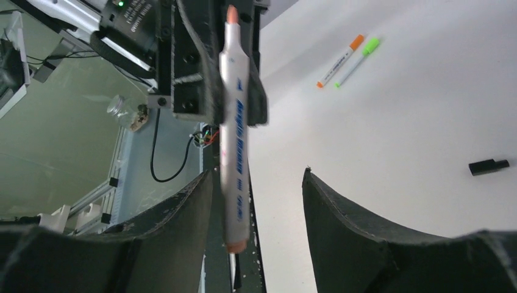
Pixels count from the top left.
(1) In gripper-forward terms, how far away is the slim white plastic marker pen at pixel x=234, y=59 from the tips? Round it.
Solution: 4 centimeters
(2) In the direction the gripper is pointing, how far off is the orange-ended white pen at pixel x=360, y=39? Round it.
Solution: 38 centimeters
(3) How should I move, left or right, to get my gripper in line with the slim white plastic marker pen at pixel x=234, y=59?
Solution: left
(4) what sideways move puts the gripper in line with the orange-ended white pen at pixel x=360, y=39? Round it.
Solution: 19 centimeters right
